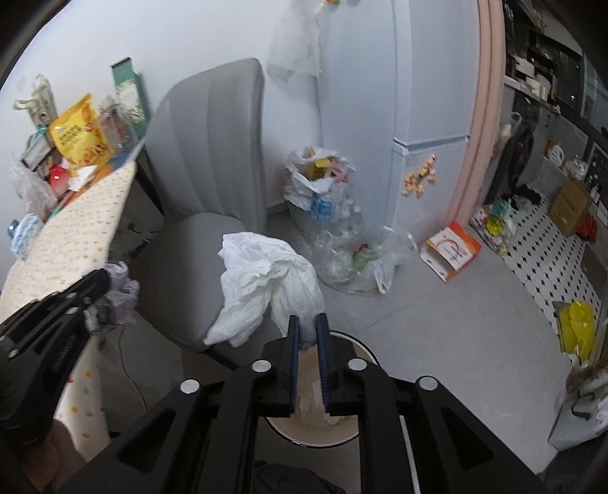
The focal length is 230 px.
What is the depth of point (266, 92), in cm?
81.1
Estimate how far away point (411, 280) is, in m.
0.993
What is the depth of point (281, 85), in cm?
80.9
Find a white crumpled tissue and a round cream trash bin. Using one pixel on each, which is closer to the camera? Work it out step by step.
White crumpled tissue: pixel (262, 277), depth ≈ 13.7 cm
Round cream trash bin: pixel (315, 426), depth ≈ 52.6 cm
Comparison: 13.7 < 52.6
Answer: white crumpled tissue
